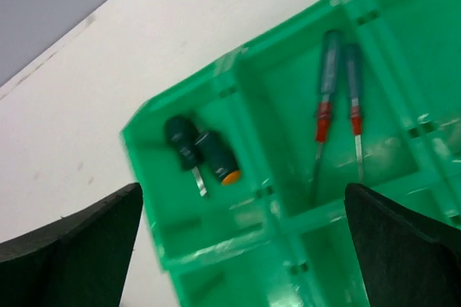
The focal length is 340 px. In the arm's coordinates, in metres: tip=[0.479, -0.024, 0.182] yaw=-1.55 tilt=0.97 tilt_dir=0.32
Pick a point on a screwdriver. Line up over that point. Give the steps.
Screwdriver: pixel (330, 59)
Spot straight below the gripper: (323, 174)
Error right in the picture ≈ 0.013 m
Error up in the picture ≈ 0.105 m
Picture right, in the arm's axes = (cos(yaw), sin(yaw)) = (cos(-1.55), sin(-1.55)) = (0.021, -1.000)
Picture up, in the arm's axes = (-sin(yaw), cos(yaw)) = (1.000, 0.021)
Move = error right × picture right + error up × picture up = 0.013 × (0.021, -1.000) + 0.105 × (1.000, 0.021) = (0.105, -0.011) m
New position = tip + move = (0.479, -0.024) + (0.105, -0.011) = (0.584, -0.035) m
Distance to move = √(0.105² + (-0.011)²) = 0.106 m
Lined up to begin with (within 0.02 m)? 0.106 ≥ 0.02, so no
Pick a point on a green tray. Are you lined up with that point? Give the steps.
Green tray: pixel (429, 17)
Spot straight below the gripper: (323, 174)
Error right in the picture ≈ 0.097 m
Error up in the picture ≈ 0.137 m
Picture right, in the arm's axes = (cos(yaw), sin(yaw)) = (cos(-1.55), sin(-1.55)) = (0.021, -1.000)
Picture up, in the arm's axes = (-sin(yaw), cos(yaw)) = (1.000, 0.021)
Move = error right × picture right + error up × picture up = 0.097 × (0.021, -1.000) + 0.137 × (1.000, 0.021) = (0.139, -0.094) m
New position = tip + move = (0.479, -0.024) + (0.139, -0.094) = (0.618, -0.118) m
Distance to move = √(0.139² + (-0.094)²) = 0.168 m
Lined up (within 0.02 m)? 0.168 ≥ 0.02, so no
